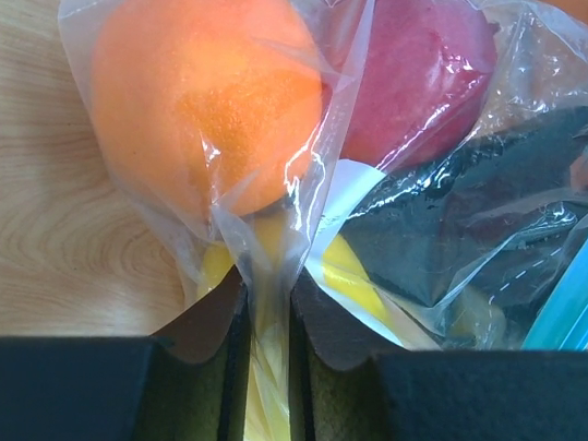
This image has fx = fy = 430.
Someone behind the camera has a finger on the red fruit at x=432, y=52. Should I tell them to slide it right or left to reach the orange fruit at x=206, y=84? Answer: left
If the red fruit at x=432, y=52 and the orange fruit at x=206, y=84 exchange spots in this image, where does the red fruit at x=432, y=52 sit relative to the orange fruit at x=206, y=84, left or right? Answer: left
